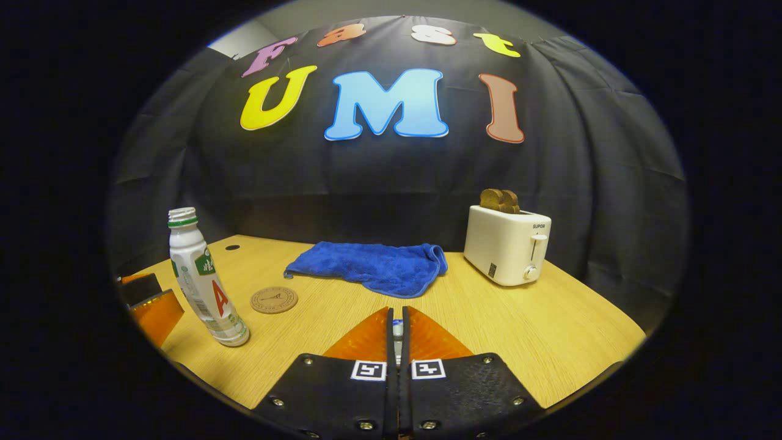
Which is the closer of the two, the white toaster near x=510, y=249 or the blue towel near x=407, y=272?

Closer: the white toaster

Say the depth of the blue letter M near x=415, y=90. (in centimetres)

Its depth is about 46.4 cm.

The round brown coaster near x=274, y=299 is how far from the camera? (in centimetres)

I'd say 27.5 cm.

